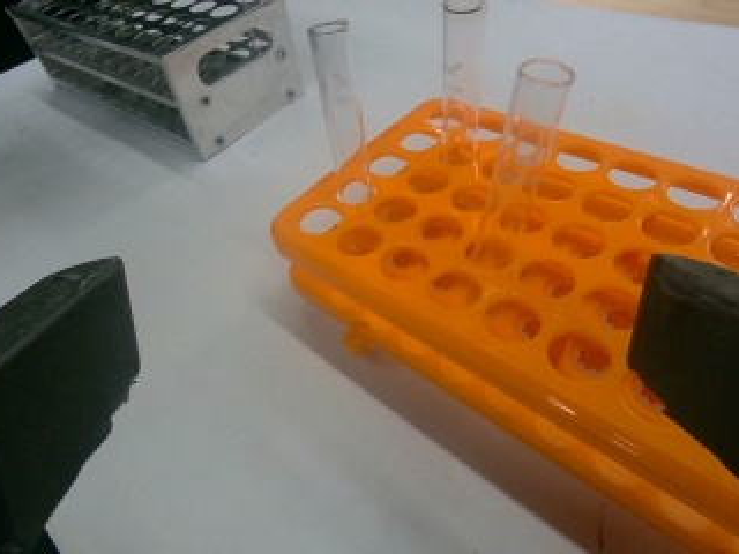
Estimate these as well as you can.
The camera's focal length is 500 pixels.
The surface at [516, 116] and the surface at [208, 308]: which is further from the camera?
a: the surface at [516, 116]
b: the surface at [208, 308]
b
Give the depth of the surface at [28, 335] relative to the camera.
a: 61 mm
b: 87 mm
c: 177 mm
d: 124 mm
a
What is the distance between the camera and the surface at [421, 236]?
a: 197 mm
b: 94 mm
a
